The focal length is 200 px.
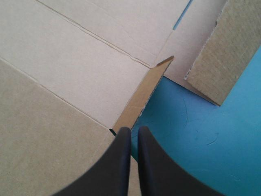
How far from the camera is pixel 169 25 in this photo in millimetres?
279

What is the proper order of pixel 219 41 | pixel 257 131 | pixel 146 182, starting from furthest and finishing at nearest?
pixel 257 131
pixel 219 41
pixel 146 182

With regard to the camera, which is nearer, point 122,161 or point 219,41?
point 122,161

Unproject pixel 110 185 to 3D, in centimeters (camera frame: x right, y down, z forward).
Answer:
(-0.6, 3.1, 6.4)

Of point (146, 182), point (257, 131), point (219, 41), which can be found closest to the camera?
point (146, 182)

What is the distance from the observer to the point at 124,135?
10.5 centimetres

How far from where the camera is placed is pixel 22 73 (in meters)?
0.31

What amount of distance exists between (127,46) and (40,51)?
133 mm

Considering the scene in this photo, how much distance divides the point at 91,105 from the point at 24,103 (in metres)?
0.10

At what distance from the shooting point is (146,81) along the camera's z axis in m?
0.26

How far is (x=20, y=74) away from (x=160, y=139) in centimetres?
22.9

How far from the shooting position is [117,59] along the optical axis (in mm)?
288

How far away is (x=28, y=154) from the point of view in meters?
0.30

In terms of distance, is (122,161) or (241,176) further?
(241,176)

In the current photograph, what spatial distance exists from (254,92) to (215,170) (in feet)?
0.37

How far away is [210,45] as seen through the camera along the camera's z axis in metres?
0.20

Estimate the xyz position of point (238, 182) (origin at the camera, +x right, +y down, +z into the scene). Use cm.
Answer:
(14.0, 12.1, 26.2)

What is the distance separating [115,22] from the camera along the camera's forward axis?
291 mm

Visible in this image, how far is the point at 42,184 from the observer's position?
11.56 inches

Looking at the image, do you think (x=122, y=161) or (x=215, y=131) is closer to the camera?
(x=122, y=161)

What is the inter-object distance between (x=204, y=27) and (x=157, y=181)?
251 millimetres

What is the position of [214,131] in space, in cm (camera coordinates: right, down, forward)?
(11.1, 5.6, 26.8)

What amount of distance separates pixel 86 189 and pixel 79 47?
0.850 ft
